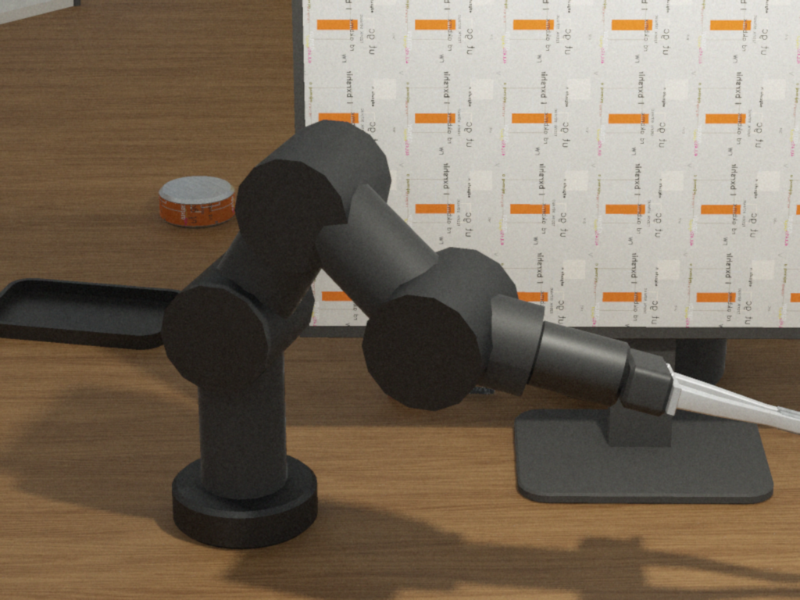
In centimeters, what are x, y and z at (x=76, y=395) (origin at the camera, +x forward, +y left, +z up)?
(217.5, 30.5, -9.0)

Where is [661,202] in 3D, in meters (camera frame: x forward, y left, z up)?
(1.948, -0.220, 0.082)

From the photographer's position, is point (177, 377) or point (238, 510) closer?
point (238, 510)

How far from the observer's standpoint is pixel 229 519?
188.5 centimetres

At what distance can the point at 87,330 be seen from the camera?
2.28m

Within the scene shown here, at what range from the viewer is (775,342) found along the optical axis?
89.85 inches

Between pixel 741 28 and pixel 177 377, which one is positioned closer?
pixel 741 28

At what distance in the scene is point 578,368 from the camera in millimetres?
1721

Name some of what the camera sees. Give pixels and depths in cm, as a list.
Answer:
- monitor (588, 194): 194.6 cm
- tray (83, 313): 234.9 cm

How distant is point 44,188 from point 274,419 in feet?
2.94

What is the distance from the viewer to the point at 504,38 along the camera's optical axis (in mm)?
1895

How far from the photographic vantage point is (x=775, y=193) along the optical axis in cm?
194.3

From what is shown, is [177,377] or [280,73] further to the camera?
[280,73]

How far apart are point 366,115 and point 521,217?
159mm

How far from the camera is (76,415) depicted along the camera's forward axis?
2136mm

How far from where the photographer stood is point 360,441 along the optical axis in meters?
2.08

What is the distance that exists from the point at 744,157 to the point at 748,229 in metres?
0.07

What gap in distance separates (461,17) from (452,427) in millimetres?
411
